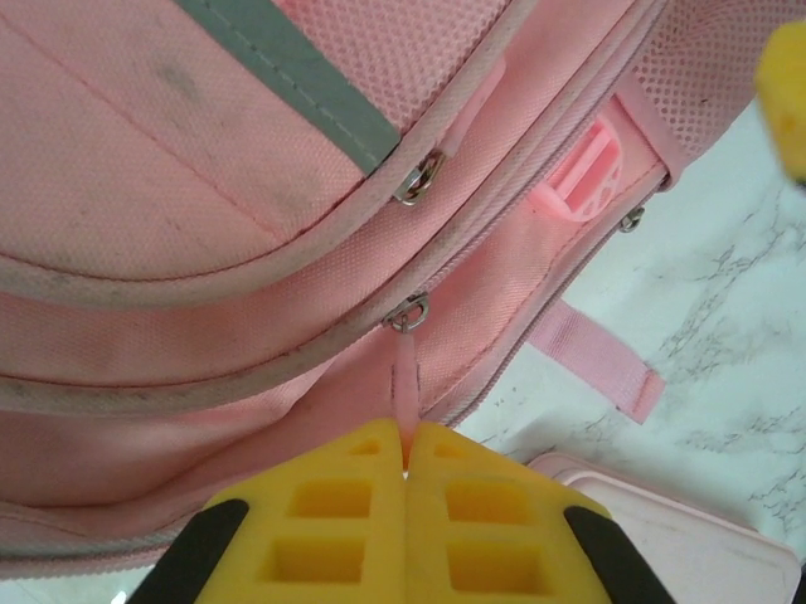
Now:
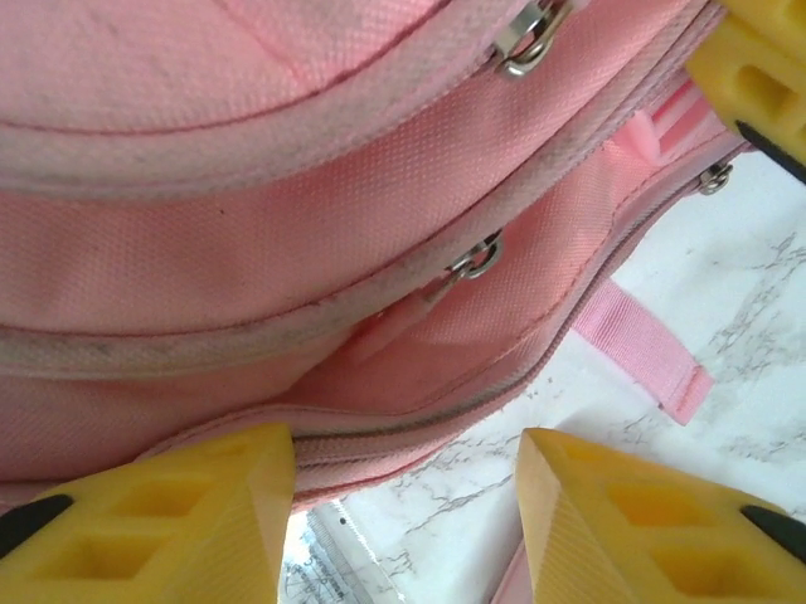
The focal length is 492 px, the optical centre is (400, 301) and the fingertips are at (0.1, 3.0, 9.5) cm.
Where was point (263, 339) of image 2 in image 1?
[251, 381]
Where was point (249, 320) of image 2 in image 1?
[241, 368]
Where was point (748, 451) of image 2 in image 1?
[704, 443]
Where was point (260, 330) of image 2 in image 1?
[248, 375]
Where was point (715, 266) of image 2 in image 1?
[661, 279]
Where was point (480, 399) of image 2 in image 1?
[449, 418]
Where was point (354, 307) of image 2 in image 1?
[313, 354]
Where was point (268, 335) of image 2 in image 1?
[255, 378]
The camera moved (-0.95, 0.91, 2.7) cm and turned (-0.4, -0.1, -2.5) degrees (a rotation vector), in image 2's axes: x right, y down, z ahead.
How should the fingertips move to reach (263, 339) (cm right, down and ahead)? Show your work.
Match in image 1: (251, 381)
Lens distortion: small
With the camera's turn undone = (251, 381) rotated by (0.4, 0.1, 2.5) degrees = (249, 371)
Shift in y = 371 - 339 = 32 px
Pixels from centre = 371 - 301 = 70 px
Depth = (focal length * move down - pixels from centre * move ahead) / shift = (492 * 0.91 - 70 * 2.7) / 32 = (447.72 - 189) / 32 = 258.72 / 32 = 8.1 cm
Right of the camera = (x - centre x) * depth / focal length = (263 - 400) * 8.1 / 492 = -2.3 cm
Down from the camera = (y - centre y) * depth / focal length = (339 - 301) * 8.1 / 492 = 0.6 cm
From the fingertips = (right, down, depth) - fingertips = (-2.3, 0.6, 8.1) - (0.1, 3.0, 9.5) = (-2.4, -2.4, -1.4) cm
If I closed now, would that point be between the fingertips? no
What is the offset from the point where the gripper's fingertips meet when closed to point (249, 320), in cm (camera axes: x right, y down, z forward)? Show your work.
Match in image 1: (241, 368)
Lens distortion: small
With the camera's turn undone = (241, 368) rotated by (0.4, 0.1, 2.5) degrees = (239, 358)
Shift in y = 358 - 320 = 38 px
Pixels from centre = 358 - 301 = 57 px
Depth = (focal length * move down - pixels from centre * move ahead) / shift = (492 * 0.91 - 57 * 2.7) / 38 = (447.72 - 153.9) / 38 = 293.82 / 38 = 7.7 cm
Right of the camera = (x - centre x) * depth / focal length = (249 - 400) * 7.7 / 492 = -2.4 cm
Down from the camera = (y - centre y) * depth / focal length = (320 - 301) * 7.7 / 492 = 0.3 cm
From the fingertips = (right, down, depth) - fingertips = (-2.4, 0.3, 7.7) - (0.1, 3.0, 9.5) = (-2.5, -2.7, -1.8) cm
If I closed now, would that point be between the fingertips? no
